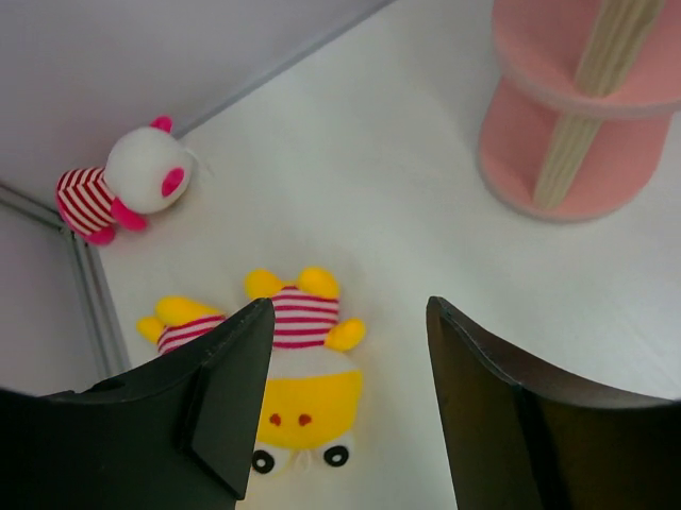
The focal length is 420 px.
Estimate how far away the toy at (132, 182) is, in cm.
54.4
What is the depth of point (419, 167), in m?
0.507
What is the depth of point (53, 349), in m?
0.521
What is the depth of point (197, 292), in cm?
52.5
